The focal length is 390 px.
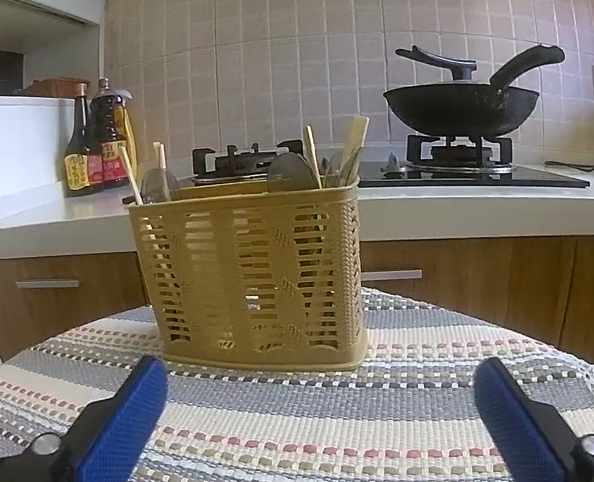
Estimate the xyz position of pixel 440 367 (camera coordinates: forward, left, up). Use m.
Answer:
(0.286, -0.113, -0.100)

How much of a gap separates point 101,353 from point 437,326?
1.102ft

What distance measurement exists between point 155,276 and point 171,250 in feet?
0.111

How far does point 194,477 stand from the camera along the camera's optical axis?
8.02 inches

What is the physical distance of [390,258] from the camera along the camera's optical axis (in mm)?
458

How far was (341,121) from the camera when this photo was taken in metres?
0.986

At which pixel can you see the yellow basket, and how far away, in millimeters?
[255,277], 292 millimeters

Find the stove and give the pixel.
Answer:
[460,172]

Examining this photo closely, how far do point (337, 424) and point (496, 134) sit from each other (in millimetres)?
606

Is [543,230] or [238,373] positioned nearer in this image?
[238,373]

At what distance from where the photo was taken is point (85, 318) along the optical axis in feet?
1.762

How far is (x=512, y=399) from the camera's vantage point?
0.080m

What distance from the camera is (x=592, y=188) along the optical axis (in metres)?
0.472

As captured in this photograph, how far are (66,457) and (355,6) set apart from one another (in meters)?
1.087

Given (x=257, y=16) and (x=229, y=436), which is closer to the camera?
(x=229, y=436)

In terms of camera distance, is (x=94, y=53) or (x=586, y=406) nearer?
(x=586, y=406)

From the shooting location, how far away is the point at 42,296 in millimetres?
536

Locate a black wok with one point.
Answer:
(460, 108)

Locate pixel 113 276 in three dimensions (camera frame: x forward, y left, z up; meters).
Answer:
(0.511, 0.260, -0.047)

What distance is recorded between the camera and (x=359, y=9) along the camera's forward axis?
901mm
